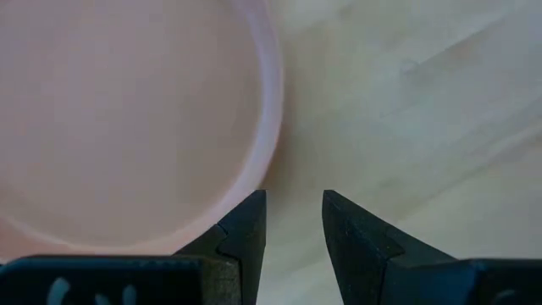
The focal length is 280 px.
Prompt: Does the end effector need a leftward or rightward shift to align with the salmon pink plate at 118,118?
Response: Left

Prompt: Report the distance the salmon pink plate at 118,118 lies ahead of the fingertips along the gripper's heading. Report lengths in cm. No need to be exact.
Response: Around 5 centimeters

